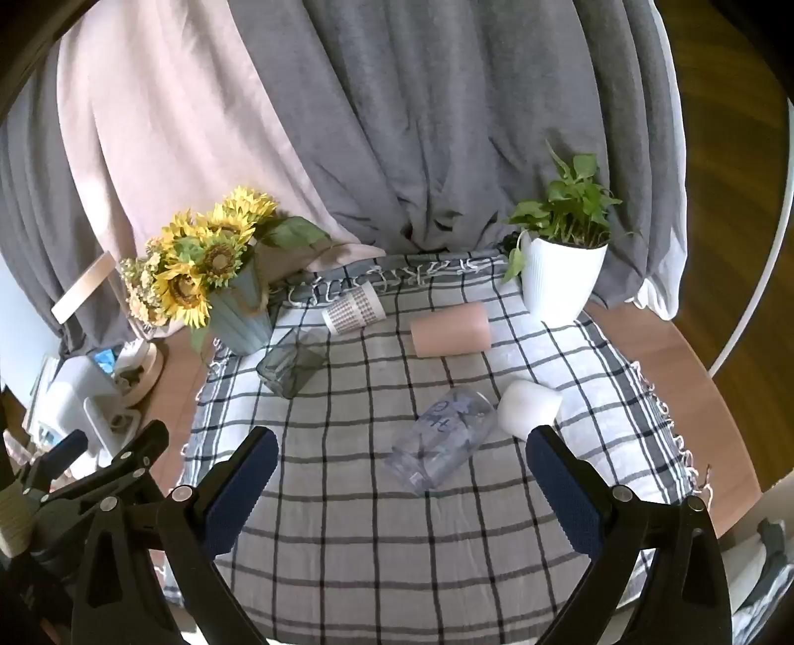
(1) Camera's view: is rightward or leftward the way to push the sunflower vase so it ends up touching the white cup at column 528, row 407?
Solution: Rightward
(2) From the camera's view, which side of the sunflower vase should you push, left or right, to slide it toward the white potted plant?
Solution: Left
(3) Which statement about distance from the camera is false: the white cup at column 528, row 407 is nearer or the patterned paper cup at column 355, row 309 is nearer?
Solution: The patterned paper cup is nearer
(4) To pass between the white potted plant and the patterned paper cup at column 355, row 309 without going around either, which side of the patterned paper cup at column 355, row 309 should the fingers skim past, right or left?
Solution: Right
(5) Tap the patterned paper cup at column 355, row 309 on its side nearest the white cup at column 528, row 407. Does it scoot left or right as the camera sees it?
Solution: Left
